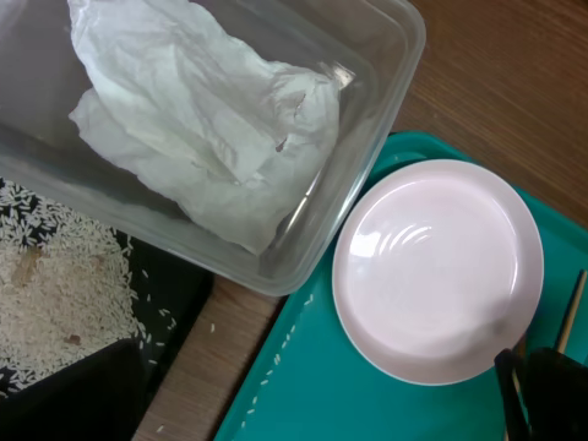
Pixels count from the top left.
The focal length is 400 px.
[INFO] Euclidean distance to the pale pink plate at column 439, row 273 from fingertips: 267 mm
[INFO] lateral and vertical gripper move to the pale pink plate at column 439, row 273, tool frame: 90 mm to the right, then 121 mm down
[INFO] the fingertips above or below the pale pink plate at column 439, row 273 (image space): below
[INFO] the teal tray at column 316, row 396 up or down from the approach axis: down
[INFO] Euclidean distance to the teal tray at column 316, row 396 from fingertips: 265 mm
